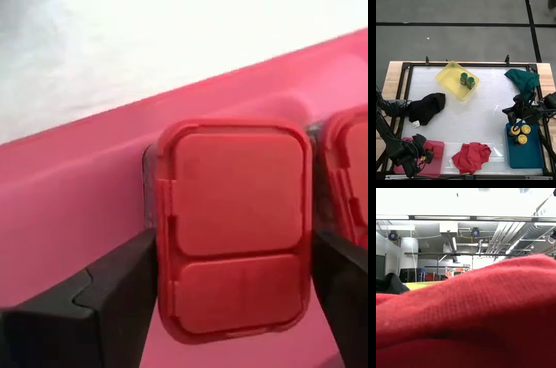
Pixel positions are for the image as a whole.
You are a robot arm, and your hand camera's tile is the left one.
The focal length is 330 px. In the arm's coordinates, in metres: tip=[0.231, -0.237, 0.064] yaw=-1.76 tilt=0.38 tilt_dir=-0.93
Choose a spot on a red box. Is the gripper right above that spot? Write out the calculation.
Red box: pixel (233, 241)
Going straight down, the gripper lands at: (239, 244)
Gap right in the image: about -0.004 m
Gap up in the image: about 0.002 m
Image right, in the arm's axes = (cos(yaw), sin(yaw)) = (cos(-1.76), sin(-1.76)) = (-0.188, -0.982)
Image up, in the arm's axes = (-sin(yaw), cos(yaw)) = (0.982, -0.188)
Move = gap right * image right + gap up * image up = -0.004 * (-0.188, -0.982) + 0.002 * (0.982, -0.188) = (0.003, 0.004) m
Goal = tip + move = (0.231, -0.237) + (0.003, 0.004) = (0.234, -0.233) m
Length of the move = sqrt(0.003^2 + 0.004^2) = 0.005 m
Lined up (within 0.02 m)? 0.005 < 0.02, so yes
